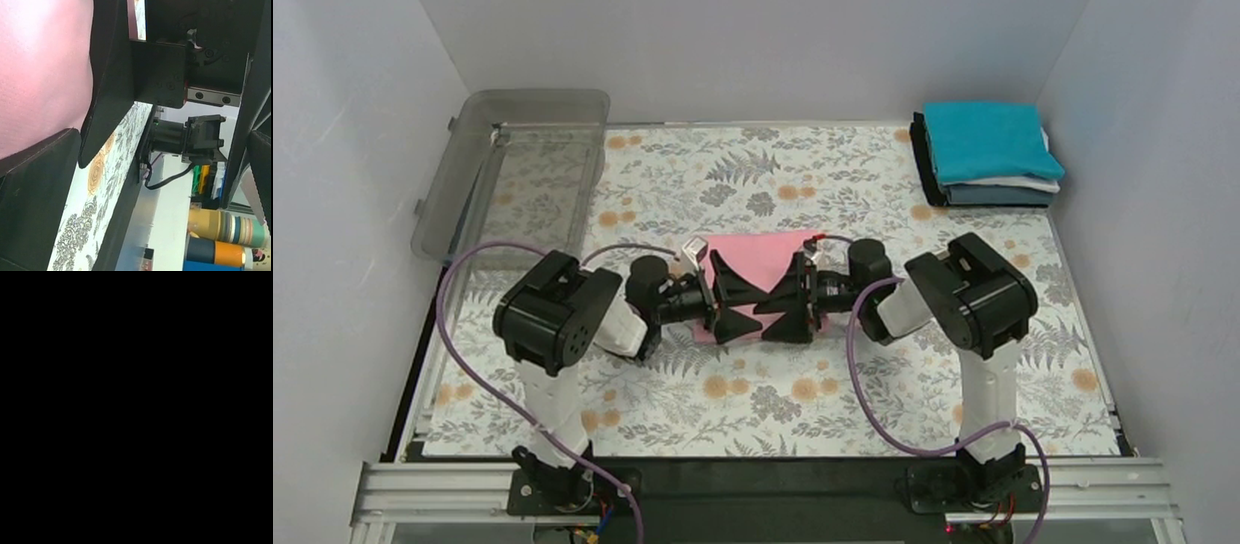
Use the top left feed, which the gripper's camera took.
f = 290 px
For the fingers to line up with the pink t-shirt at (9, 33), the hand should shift 50mm left.
